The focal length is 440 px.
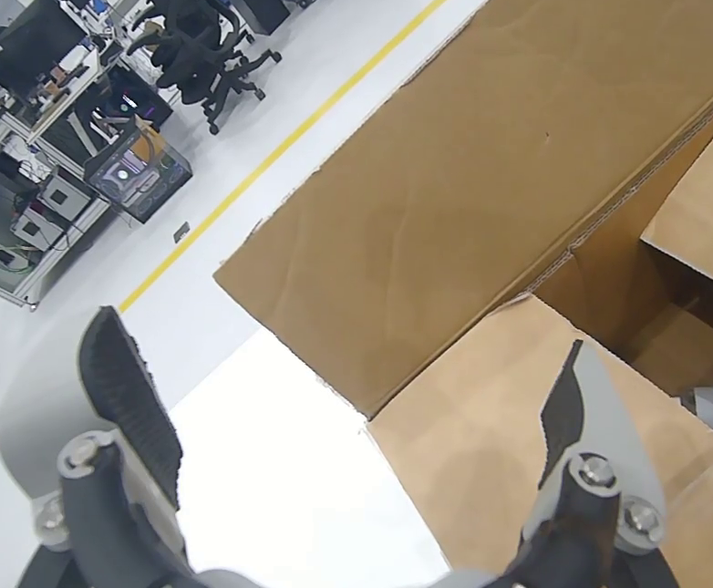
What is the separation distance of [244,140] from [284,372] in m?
2.373

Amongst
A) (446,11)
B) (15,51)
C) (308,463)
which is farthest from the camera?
(15,51)

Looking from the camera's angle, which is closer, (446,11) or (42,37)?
(446,11)

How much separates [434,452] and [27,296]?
4.082 m

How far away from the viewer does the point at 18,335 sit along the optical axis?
3093mm

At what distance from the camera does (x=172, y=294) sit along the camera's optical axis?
213.9 cm

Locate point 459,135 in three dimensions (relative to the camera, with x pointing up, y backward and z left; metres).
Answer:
(0.080, -0.226, -0.052)

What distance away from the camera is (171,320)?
6.606 feet

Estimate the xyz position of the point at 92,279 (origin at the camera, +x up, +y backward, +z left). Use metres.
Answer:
(0.099, -2.832, 1.749)

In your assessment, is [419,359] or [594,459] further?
[419,359]

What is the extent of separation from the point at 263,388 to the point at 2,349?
367.2 cm

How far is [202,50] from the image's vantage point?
2.645 meters

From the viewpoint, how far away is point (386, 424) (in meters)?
0.244

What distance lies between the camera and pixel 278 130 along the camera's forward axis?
7.986 feet

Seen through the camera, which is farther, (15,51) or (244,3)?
(244,3)

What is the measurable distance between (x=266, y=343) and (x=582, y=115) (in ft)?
1.492

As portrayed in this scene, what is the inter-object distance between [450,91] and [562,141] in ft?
0.221

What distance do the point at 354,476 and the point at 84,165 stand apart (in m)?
3.223

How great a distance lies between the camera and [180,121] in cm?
352.9

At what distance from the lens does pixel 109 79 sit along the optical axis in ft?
10.157

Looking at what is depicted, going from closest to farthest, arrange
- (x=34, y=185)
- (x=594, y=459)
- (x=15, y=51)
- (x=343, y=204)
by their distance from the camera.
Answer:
(x=594, y=459) < (x=343, y=204) < (x=15, y=51) < (x=34, y=185)

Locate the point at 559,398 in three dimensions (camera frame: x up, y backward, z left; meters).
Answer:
(-0.027, -0.110, -0.052)

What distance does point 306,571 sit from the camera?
0.390 metres
